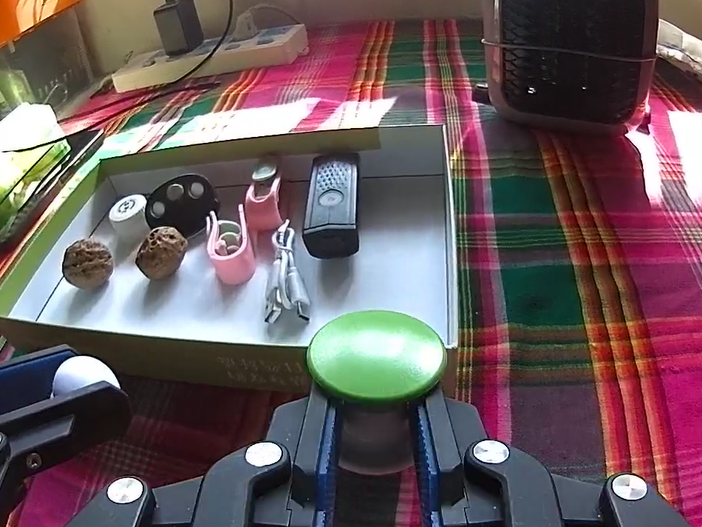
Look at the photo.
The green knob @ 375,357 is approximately 3.3cm in width.
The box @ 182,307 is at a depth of 21.8cm.
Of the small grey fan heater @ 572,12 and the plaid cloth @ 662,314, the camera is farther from the small grey fan heater.
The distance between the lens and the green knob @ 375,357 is 10.3cm.
